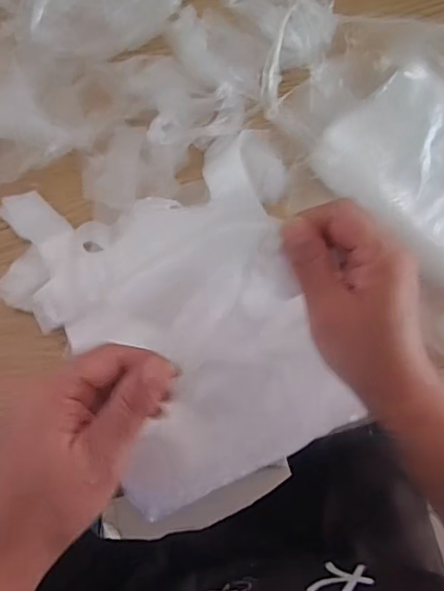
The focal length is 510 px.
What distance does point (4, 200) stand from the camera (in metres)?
0.393

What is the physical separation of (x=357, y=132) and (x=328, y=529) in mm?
391

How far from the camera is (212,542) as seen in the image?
0.557 metres

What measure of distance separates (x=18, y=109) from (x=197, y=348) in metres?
0.238

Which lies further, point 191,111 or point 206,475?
point 191,111

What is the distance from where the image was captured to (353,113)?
40.4 cm

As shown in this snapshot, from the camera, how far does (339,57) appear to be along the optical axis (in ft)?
1.371

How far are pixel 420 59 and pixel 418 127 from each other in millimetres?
55

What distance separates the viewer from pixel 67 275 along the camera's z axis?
35.0cm

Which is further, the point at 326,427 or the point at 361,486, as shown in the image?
the point at 361,486

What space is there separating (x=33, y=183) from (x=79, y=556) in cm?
35.9

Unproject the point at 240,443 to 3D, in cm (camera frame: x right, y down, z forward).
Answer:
(1.2, 9.4, 32.5)

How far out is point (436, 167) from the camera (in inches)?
15.71

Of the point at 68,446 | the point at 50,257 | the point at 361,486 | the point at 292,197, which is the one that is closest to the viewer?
the point at 68,446

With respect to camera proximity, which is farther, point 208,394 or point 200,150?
point 200,150

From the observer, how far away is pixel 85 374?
25.1 cm

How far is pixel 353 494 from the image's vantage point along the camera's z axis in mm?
536

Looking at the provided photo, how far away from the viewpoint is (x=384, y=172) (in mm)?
395

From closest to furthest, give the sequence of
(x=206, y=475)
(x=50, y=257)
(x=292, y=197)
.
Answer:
(x=206, y=475) < (x=50, y=257) < (x=292, y=197)

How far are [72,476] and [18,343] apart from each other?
0.546 feet

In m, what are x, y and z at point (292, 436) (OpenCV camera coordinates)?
(0.044, 0.089, 0.322)

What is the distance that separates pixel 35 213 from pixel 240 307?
0.173 meters

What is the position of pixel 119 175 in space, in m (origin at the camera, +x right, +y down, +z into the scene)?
(-0.074, -0.088, 0.373)
